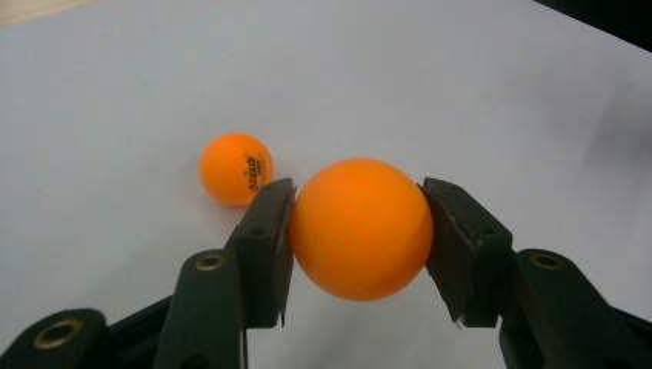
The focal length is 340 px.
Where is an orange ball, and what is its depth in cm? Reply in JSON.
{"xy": [236, 165], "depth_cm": 16.8}
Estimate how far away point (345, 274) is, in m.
0.073
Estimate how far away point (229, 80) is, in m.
0.254
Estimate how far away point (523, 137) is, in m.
0.262
